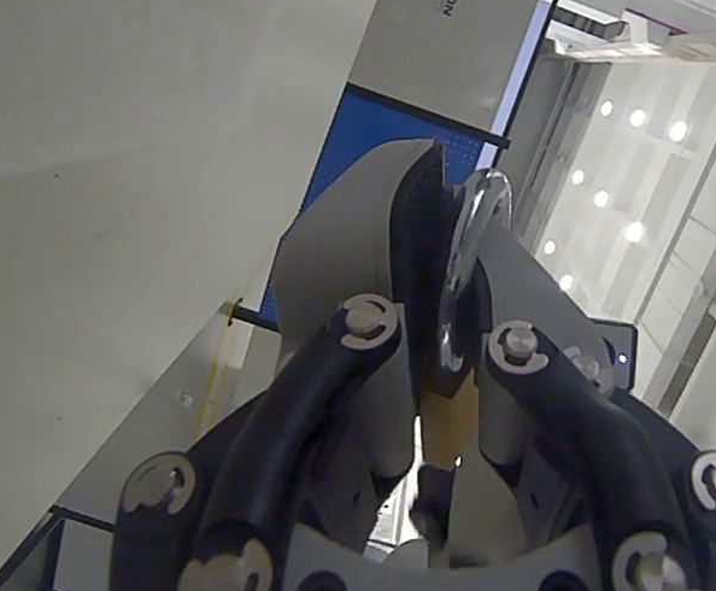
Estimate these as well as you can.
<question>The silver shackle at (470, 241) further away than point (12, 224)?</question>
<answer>No</answer>
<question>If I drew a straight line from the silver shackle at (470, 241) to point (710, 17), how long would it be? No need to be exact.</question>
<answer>7.0 metres</answer>
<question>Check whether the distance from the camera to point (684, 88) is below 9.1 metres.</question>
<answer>Yes</answer>
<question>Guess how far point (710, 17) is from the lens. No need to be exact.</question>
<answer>5.3 metres</answer>
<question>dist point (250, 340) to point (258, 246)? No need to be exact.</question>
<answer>3.2 metres</answer>
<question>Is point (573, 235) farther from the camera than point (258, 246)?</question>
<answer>Yes</answer>
